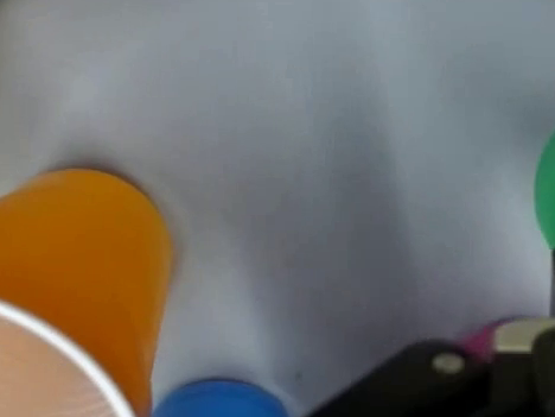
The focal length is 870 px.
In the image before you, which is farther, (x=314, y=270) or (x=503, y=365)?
(x=314, y=270)

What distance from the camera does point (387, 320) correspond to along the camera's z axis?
321 mm

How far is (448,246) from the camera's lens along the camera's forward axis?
1.014ft

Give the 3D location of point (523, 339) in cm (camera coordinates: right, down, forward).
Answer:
(4.1, 2.2, 13.9)

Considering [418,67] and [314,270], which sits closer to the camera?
[418,67]

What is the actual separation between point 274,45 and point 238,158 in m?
0.041

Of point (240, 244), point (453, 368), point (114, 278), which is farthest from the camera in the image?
point (240, 244)

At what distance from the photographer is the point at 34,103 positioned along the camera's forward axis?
0.299m

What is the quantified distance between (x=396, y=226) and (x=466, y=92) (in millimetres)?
54

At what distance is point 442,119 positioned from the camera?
0.292 meters

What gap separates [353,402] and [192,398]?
21.8cm

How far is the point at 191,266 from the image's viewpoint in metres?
0.318

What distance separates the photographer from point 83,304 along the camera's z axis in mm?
211

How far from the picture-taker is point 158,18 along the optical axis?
286 millimetres

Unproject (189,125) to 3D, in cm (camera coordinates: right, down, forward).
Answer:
(-2.8, -2.7, 29.9)

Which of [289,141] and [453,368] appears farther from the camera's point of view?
[289,141]

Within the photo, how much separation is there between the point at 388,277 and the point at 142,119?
0.101m

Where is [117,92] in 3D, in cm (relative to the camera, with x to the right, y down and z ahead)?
(-5.0, -3.8, 29.6)

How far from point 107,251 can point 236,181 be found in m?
0.068

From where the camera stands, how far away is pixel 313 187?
0.998 ft

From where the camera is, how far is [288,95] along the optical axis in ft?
0.960

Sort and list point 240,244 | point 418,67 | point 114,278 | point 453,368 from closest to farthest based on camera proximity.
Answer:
point 453,368 → point 114,278 → point 418,67 → point 240,244

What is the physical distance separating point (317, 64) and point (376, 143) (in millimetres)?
33
